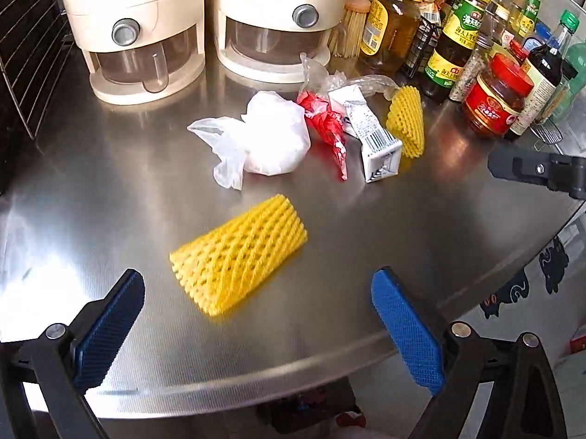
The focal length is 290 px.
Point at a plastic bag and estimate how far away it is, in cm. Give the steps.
Location: (268, 142)
Opposite edges: (219, 157), (304, 117)
Apparent size = √((304 − 219)² + (157 − 117)²) = 94 px
Actual size ≈ 6.9 cm
Distance from the camera = focal length × actual size ÷ apparent size = 290 × 6.9 ÷ 94 = 21.3 cm
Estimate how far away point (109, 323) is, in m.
0.076
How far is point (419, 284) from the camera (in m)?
0.197
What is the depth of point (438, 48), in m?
0.292
